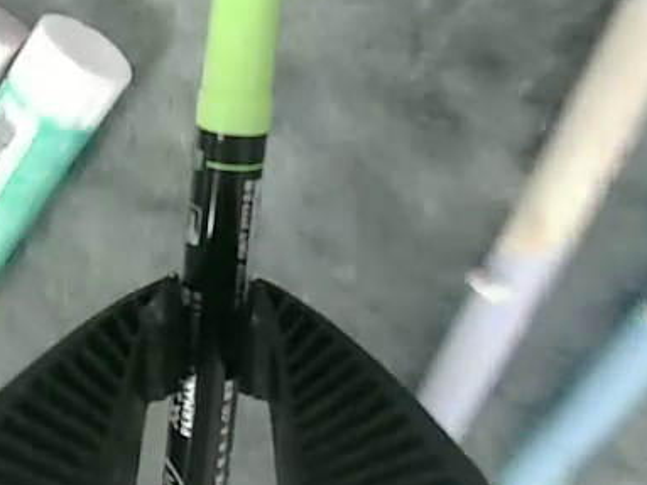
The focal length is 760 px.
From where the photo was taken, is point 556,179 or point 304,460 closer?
point 304,460

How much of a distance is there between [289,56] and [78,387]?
0.084 m

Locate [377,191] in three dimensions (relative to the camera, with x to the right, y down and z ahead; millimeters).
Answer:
(12, -11, 172)

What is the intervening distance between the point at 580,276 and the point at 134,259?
4.13 inches

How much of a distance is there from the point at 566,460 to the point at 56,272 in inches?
5.38

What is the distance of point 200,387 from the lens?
0.428ft

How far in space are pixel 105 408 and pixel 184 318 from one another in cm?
2.9

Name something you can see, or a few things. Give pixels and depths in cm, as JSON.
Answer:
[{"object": "green marker", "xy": [223, 134], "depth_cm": 11.5}, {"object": "lilac-and-cream pen", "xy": [593, 142], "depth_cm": 15.6}]

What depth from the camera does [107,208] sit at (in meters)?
0.174

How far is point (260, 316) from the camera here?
12.1 centimetres

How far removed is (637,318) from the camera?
18.3 centimetres

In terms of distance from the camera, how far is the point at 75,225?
0.176 metres

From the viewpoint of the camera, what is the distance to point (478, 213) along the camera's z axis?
175 millimetres

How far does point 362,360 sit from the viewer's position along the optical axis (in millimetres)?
110

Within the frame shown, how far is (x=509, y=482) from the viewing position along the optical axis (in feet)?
0.702

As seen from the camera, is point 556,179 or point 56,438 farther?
point 556,179

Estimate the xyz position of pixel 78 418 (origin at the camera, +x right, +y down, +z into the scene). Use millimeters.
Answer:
(-31, 22, 96)

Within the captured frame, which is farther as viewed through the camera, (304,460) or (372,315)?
(372,315)
